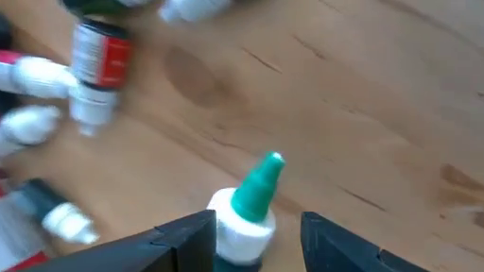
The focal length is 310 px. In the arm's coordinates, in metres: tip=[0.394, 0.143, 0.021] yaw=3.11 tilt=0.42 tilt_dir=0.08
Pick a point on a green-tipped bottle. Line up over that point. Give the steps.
Green-tipped bottle: pixel (246, 219)
Going straight down, the gripper lands at: (272, 209)
Gap right in the image ≈ -0.008 m
Gap up in the image ≈ -0.004 m
Image right, in the arm's axes = (cos(yaw), sin(yaw)) = (cos(3.11), sin(3.11)) = (-1.000, 0.032)
Image up, in the arm's axes = (-sin(yaw), cos(yaw)) = (-0.032, -1.000)
Move = gap right · image right + gap up · image up = -0.008 · (-1.000, 0.032) + (-0.004) · (-0.032, -1.000) = (0.008, 0.004) m
Goal = tip + move = (0.394, 0.143) + (0.008, 0.004) = (0.402, 0.147) m
Length of the move = √(0.008² + 0.004²) = 0.009 m
Already lined up (within 0.02 m)? 0.009 < 0.02, so yes
